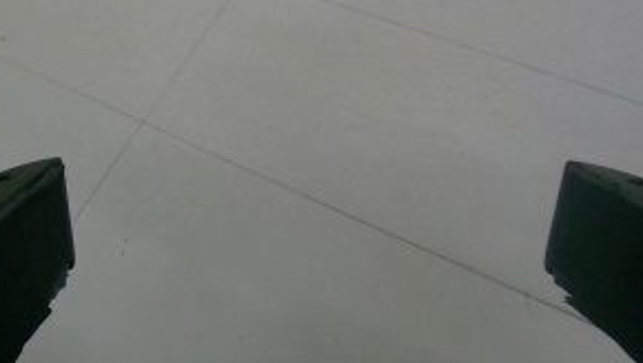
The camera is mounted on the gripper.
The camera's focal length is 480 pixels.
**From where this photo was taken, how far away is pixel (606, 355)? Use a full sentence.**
Looking through the camera, pixel (606, 355) is about 16.9 cm away.

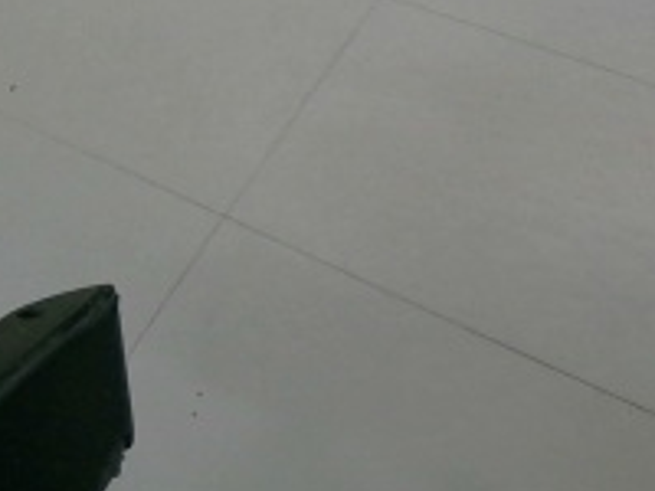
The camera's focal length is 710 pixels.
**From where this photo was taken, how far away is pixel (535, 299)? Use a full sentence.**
Looking through the camera, pixel (535, 299) is about 18.0 cm away.

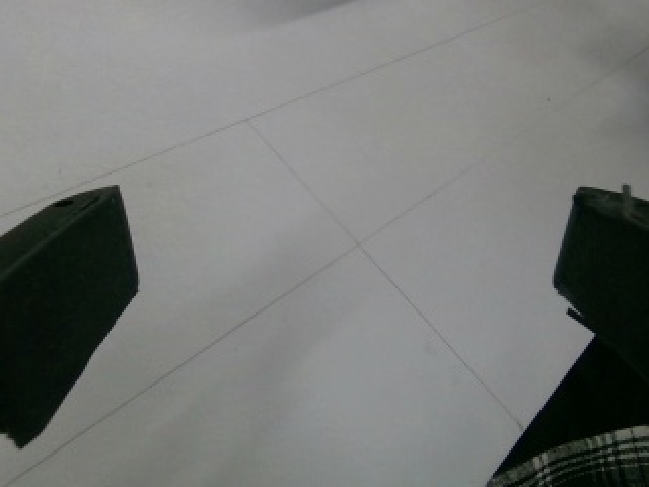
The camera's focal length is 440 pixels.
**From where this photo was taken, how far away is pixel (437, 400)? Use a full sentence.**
Looking through the camera, pixel (437, 400) is about 18.5 cm away.

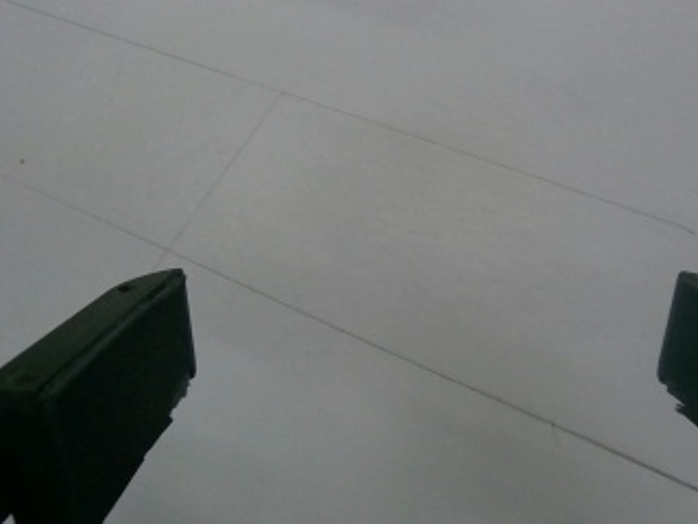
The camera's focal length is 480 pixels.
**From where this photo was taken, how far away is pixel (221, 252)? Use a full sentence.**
Looking through the camera, pixel (221, 252) is about 19.6 cm away.

